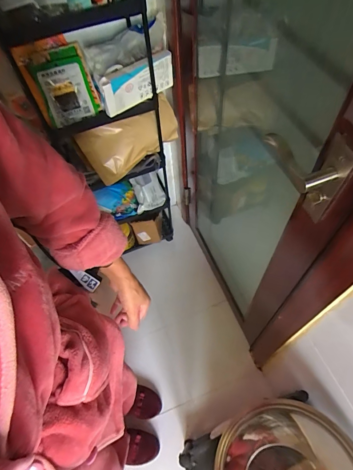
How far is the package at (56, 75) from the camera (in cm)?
82.1
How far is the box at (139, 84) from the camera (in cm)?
81.9
